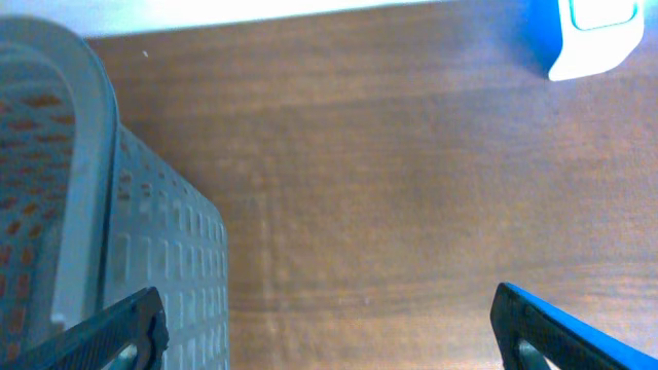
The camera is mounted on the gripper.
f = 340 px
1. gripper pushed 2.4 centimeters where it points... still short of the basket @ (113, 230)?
yes
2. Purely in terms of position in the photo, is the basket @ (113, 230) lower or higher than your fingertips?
In the photo, the basket @ (113, 230) appears higher than the fingertips.
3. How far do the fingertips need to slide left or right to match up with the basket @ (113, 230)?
About 9.8 centimeters to the left.
